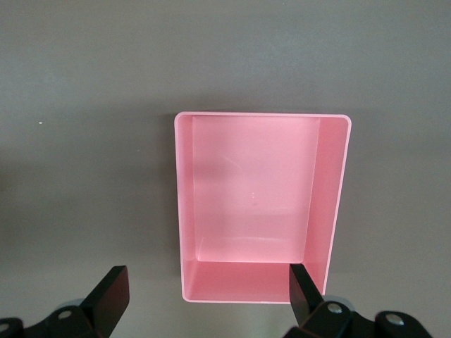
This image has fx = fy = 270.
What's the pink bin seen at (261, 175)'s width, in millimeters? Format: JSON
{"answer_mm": 243}
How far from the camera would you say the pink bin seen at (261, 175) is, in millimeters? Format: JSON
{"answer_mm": 497}
